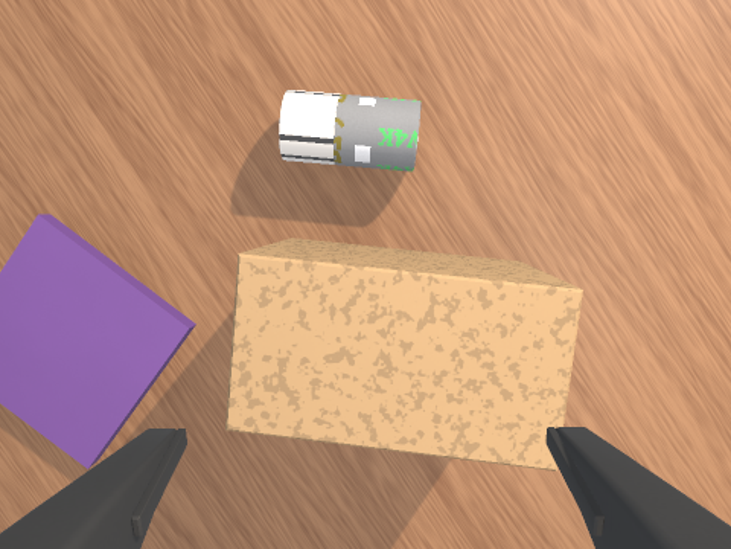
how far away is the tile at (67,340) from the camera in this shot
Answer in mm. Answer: 244 mm.
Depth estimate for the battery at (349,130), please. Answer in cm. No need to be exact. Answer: 21 cm.
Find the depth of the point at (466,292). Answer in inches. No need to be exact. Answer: 6 in.
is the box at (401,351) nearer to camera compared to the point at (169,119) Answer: Yes.
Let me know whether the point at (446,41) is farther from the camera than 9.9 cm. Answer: Yes.
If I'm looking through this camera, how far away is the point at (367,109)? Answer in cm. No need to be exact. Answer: 21 cm.
